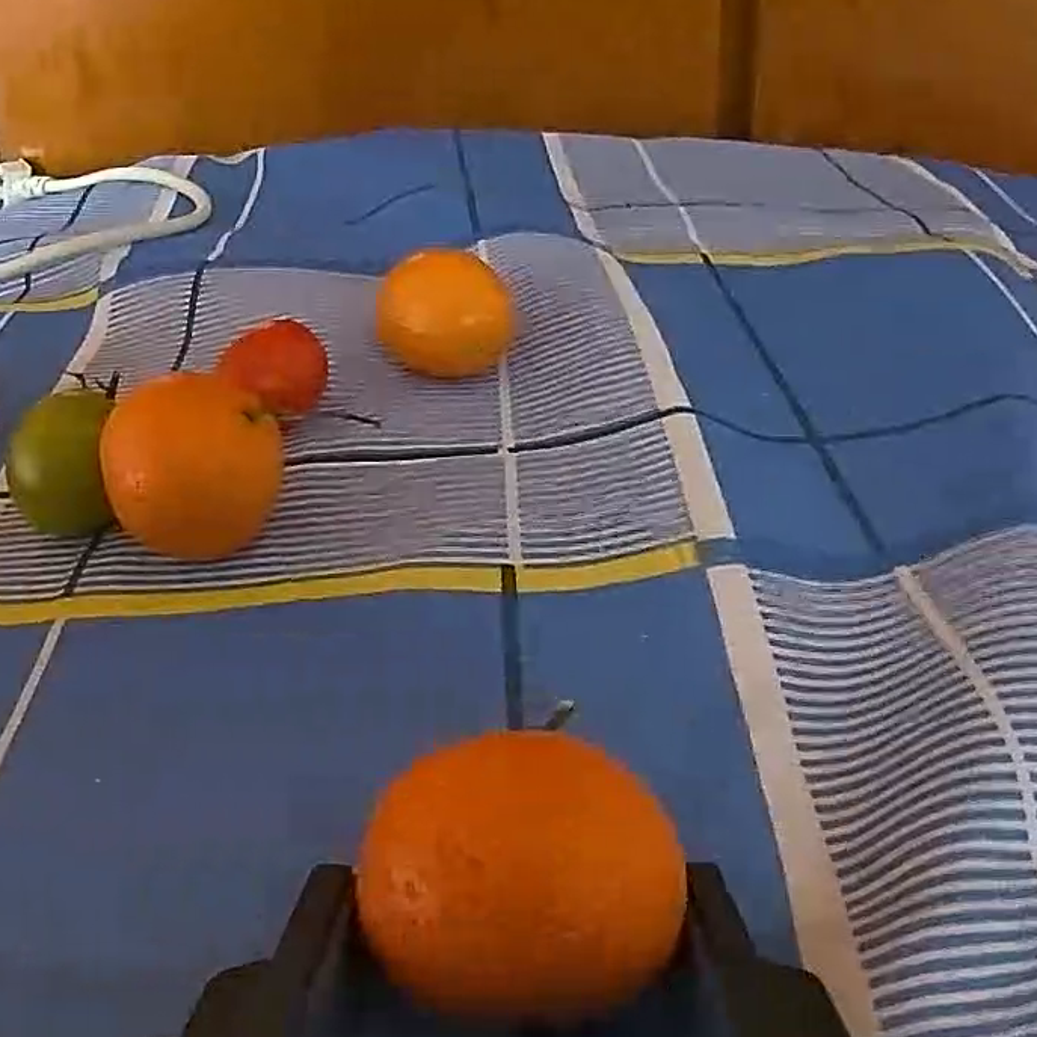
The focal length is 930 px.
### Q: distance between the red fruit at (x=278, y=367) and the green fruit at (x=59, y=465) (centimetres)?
5.8 centimetres

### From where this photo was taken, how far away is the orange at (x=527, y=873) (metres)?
0.094 metres

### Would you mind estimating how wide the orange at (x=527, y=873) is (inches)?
1.5 inches

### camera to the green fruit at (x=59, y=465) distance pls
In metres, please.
0.181 metres

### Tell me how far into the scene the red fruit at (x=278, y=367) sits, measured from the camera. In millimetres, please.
211 millimetres

